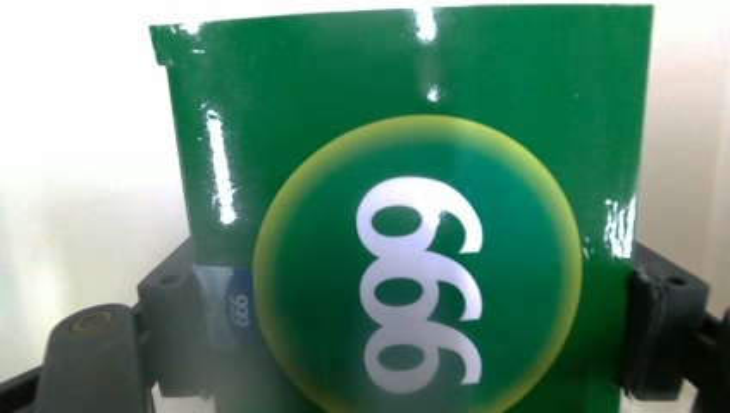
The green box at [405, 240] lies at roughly sixty-six millimetres from the camera.
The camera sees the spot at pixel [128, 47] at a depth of one hundred fifty-four millimetres.
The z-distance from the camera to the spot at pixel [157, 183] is one hundred sixty-four millimetres.
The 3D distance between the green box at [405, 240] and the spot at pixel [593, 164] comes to thirty-five millimetres.
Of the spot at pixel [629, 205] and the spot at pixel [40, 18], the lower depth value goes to the spot at pixel [629, 205].
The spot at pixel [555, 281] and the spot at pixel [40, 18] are two hundred eight millimetres apart.
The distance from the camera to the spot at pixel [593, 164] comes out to sixty-four millimetres.
